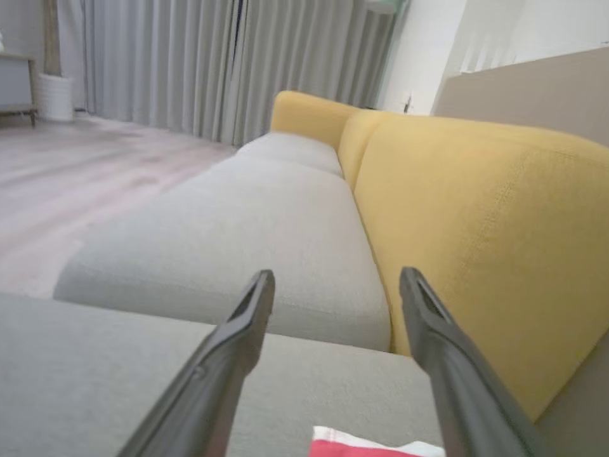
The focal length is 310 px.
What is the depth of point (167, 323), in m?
0.36
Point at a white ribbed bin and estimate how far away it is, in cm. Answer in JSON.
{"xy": [54, 87], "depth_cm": 236.2}
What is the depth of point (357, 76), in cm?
312.1
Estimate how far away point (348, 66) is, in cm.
308.4
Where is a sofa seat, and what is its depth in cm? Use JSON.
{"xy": [263, 214], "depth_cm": 71.2}
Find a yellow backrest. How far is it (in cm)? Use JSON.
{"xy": [505, 207], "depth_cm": 41.0}
